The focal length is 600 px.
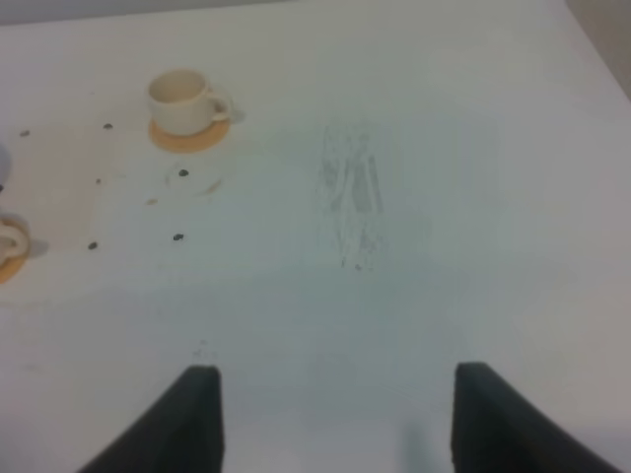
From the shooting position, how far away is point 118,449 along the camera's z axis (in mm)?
86

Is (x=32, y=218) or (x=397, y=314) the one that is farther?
(x=32, y=218)

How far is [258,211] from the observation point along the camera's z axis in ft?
1.593

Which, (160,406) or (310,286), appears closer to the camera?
(160,406)

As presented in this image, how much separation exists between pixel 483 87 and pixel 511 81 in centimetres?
2.8

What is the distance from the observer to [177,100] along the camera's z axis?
1.776 ft

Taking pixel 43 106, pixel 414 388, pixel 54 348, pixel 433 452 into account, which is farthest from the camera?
pixel 43 106

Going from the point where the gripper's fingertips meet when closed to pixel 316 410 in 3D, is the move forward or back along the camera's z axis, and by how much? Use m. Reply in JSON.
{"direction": "forward", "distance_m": 0.253}

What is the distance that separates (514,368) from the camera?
38.5cm

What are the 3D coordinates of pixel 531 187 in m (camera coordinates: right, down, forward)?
(0.173, -0.041, 0.487)

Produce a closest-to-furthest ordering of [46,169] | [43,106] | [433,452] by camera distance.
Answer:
[433,452]
[46,169]
[43,106]

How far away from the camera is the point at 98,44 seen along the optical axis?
65.4cm

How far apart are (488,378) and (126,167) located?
0.470 metres

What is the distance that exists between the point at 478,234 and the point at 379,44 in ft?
0.879

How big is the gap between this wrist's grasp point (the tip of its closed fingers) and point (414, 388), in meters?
0.273

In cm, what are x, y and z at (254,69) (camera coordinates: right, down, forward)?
(-6.4, -17.2, 61.2)

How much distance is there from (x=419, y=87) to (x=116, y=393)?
38.5 centimetres

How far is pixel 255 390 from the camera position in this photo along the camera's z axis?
38.4cm

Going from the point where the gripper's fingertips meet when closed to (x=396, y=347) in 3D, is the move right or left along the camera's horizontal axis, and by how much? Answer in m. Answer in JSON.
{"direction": "right", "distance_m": 0.050}

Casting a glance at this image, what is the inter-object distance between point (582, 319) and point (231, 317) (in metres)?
0.238

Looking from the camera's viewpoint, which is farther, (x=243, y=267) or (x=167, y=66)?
(x=167, y=66)

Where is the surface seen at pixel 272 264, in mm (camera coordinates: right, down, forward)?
(-34, 20, 449)

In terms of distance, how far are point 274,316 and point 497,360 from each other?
151 mm

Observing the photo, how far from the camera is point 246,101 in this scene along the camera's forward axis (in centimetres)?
58.0

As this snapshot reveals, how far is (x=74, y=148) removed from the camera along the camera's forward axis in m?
0.546

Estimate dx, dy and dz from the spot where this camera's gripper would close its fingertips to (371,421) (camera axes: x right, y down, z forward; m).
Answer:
(0.030, 0.081, 0.246)

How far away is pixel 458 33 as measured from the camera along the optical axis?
63.4 cm
